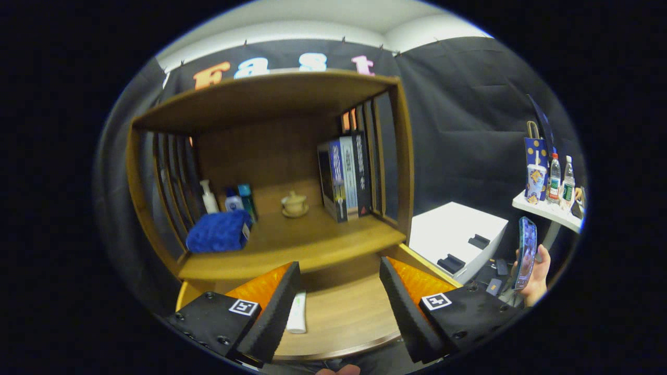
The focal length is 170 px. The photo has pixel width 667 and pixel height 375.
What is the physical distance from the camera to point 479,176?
2.835 ft

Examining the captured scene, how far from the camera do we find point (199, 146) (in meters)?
0.47

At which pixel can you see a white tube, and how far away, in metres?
[297, 312], 0.267 metres

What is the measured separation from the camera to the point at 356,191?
0.47m

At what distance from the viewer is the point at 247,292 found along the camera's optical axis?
8.2cm

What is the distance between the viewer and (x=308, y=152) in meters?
0.62

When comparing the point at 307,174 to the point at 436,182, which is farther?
the point at 436,182

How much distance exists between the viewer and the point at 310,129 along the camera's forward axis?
599 mm

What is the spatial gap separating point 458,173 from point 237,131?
4.414ft

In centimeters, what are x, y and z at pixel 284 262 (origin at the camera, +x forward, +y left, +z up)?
(31.3, 11.1, -16.2)

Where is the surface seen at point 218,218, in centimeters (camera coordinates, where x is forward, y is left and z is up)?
(41.6, 36.0, -8.3)

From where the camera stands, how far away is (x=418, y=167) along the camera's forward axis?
1.30 meters

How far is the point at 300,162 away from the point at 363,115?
0.30m

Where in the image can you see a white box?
[458, 232]

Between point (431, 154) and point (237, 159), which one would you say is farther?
point (431, 154)

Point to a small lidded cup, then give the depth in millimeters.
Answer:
(294, 204), 543 millimeters

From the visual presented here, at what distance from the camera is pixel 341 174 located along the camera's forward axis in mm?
450

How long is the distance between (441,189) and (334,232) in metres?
1.12

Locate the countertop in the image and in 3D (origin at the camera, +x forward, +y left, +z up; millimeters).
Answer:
(312, 245), at (378, 59, -135)

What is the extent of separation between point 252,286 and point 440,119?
1.44 m

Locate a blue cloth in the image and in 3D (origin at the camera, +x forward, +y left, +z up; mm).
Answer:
(219,232), at (350, 305, -111)

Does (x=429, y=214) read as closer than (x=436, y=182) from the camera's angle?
Yes

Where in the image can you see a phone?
(526, 252)
